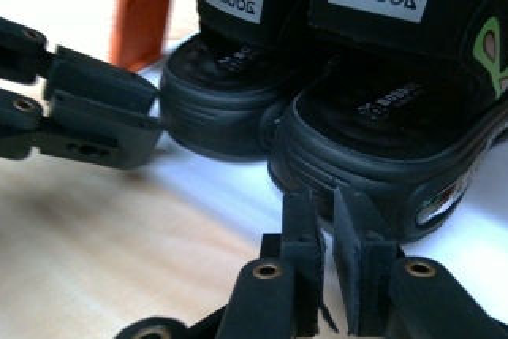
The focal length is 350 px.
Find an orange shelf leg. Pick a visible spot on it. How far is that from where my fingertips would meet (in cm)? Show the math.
Where the fingertips would meet: at (322, 209), depth ≈ 11.2 cm
Orange shelf leg: at (138, 30), depth ≈ 19.4 cm
Forward = object depth - fingertip depth = 19.4 - 11.2 = 8.2 cm
Right of the fingertips ≈ -9.8 cm
Down from the fingertips ≈ -9.7 cm
Distance = √(forward² + right² + down²) = √(8.2² + (-9.8)² + (-9.7)²) = 16.0 cm
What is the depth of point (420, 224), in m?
0.123
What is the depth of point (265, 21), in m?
0.142
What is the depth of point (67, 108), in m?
0.119
